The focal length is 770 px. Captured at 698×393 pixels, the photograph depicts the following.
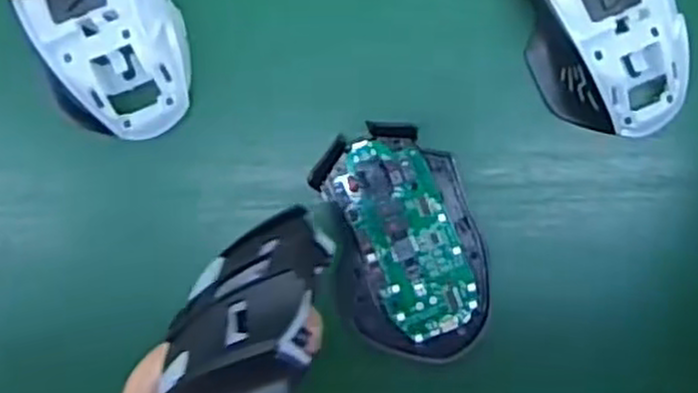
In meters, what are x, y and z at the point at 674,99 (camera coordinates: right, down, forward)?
(0.158, -0.047, 0.365)

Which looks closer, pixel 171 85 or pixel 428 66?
pixel 171 85

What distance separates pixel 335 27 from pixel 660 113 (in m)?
0.228

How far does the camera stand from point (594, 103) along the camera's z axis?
0.360m

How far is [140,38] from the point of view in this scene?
36.1cm

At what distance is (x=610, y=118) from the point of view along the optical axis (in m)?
0.363

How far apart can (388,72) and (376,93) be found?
17mm

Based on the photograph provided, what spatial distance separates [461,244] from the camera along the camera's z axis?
0.376 m

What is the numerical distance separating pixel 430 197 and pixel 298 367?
0.178 metres

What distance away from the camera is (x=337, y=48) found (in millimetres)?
519

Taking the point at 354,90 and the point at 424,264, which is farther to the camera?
the point at 354,90

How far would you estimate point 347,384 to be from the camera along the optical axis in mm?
543

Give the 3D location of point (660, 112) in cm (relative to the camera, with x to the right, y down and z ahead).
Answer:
(15.2, -4.1, 36.7)

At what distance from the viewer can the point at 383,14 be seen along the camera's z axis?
511 mm

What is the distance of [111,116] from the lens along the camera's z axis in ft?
1.236

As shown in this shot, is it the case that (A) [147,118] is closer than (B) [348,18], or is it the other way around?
(A) [147,118]

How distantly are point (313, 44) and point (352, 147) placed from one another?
156 mm

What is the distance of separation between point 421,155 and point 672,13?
0.134 metres

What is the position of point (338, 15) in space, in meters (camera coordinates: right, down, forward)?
(-0.007, -0.119, 0.508)

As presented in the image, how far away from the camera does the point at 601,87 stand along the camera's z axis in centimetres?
35.0

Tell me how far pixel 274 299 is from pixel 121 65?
19.3cm
